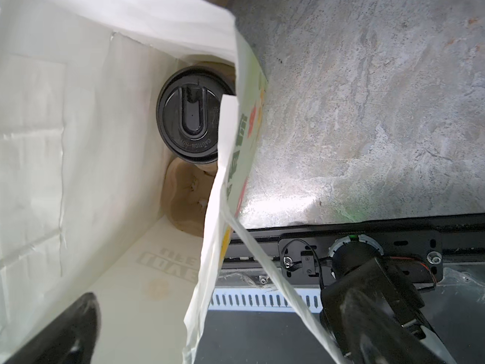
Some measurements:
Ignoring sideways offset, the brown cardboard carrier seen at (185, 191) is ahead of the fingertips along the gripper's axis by 25.1 centimetres.
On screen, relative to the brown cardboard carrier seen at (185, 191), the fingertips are lower.
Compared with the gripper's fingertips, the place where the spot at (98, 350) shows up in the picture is lower.
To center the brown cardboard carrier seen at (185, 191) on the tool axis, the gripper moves 4.9 centimetres to the left and 11.0 centimetres down.
